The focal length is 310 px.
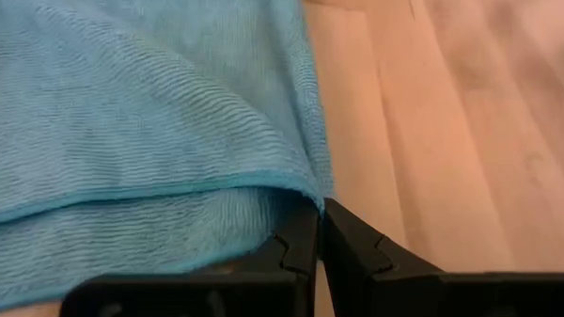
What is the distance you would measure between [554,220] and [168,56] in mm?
189

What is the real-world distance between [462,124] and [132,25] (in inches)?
6.99

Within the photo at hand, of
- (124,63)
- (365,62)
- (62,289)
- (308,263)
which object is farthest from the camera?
(365,62)

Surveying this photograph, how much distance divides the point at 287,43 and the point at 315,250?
0.389ft

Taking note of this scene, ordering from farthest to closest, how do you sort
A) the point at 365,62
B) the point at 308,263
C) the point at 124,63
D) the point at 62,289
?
the point at 365,62
the point at 124,63
the point at 62,289
the point at 308,263

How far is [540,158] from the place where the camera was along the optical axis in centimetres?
15.3

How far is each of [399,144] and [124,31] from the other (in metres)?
0.14

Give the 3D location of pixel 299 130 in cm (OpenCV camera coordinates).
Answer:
(0.7, -1.2, 13.0)

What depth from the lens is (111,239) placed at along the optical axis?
0.343 feet

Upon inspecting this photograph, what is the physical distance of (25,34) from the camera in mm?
140

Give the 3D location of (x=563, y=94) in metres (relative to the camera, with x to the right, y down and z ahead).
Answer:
(0.173, -0.039, 0.180)

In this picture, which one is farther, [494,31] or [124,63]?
[494,31]

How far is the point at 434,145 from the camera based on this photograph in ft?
0.49

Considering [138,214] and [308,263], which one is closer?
[308,263]

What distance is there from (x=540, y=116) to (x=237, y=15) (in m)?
0.18

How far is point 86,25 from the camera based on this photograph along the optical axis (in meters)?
0.14

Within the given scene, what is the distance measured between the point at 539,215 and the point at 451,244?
50 mm

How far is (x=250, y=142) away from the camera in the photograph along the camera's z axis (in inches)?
4.54

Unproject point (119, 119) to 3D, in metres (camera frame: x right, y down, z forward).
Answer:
(-0.065, -0.016, 0.123)

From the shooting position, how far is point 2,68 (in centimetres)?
13.2

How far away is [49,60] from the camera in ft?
0.44

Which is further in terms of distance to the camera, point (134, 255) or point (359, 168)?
point (359, 168)

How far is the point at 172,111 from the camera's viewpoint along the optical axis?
124 millimetres
